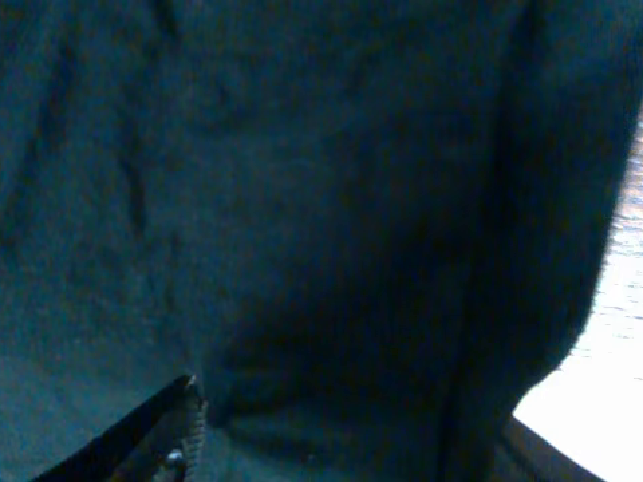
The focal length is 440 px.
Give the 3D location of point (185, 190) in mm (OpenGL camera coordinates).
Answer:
(-32, 12, -102)

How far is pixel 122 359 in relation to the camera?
0.384ft

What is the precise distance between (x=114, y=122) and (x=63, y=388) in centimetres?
7.7

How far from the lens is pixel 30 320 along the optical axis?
0.12 meters

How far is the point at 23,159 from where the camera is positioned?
0.352 ft

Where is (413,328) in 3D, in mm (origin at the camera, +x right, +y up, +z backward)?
(21, -20, -102)

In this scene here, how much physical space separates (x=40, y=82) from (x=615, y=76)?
124 millimetres

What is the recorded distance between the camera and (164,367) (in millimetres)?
115

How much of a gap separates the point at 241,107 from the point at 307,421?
78 mm

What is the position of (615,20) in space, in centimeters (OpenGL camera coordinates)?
(5.3, 4.0, -7.8)

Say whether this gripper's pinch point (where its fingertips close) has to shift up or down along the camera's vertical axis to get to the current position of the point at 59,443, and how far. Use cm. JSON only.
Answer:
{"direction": "down", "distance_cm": 2.6}

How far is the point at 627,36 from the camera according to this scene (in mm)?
79

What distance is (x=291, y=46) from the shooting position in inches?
3.49

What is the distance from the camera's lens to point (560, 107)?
0.09 meters

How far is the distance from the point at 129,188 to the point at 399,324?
73mm

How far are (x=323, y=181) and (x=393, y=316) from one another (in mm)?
35

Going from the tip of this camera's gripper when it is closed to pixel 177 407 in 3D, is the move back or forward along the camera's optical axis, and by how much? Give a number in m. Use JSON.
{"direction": "back", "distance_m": 0.017}

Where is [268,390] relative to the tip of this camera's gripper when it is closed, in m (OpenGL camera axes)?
(-0.013, -0.003, -0.015)

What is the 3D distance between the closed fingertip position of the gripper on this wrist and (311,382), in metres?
0.01

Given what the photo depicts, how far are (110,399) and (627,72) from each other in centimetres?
14.5

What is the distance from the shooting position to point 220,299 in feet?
0.34

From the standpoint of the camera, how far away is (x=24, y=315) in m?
0.12
